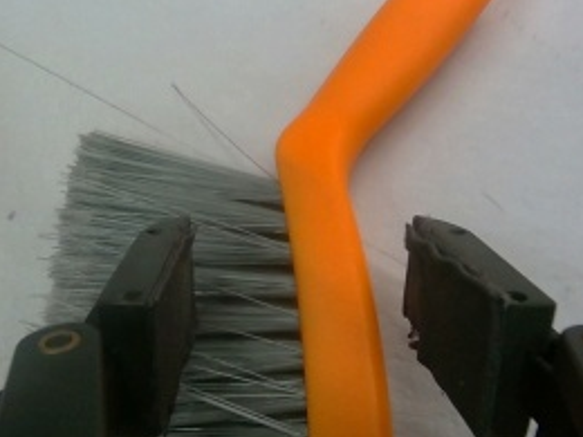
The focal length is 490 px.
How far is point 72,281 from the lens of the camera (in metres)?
0.133

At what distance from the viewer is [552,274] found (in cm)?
12.1

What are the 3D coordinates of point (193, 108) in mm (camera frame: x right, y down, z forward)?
(-31, -35, 154)

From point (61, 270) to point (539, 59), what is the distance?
0.152m

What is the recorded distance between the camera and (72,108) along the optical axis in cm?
15.9

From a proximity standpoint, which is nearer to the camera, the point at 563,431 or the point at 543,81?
the point at 563,431

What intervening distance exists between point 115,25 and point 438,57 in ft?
0.379

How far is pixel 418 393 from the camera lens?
113mm

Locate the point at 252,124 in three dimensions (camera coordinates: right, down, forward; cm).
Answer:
(-1.2, -2.9, 14.9)

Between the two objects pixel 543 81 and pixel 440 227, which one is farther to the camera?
pixel 543 81

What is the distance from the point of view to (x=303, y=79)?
0.155m

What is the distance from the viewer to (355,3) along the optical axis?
166 millimetres

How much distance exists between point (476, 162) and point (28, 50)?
0.159m

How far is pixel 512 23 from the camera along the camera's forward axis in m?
0.155

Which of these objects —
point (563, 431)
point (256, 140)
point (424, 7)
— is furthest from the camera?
point (256, 140)

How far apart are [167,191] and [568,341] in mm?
104

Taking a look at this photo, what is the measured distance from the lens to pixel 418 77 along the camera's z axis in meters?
0.125

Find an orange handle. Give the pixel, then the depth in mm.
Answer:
(332,263), 99 mm
